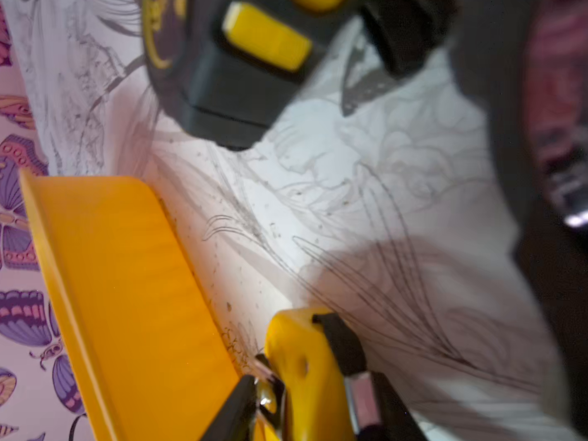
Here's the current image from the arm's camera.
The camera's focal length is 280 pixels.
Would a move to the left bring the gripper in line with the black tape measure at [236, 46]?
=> yes
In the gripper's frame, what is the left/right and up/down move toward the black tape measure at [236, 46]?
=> left: 18 millimetres, then up: 95 millimetres
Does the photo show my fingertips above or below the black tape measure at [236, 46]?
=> below
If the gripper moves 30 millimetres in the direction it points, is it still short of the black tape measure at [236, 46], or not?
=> no
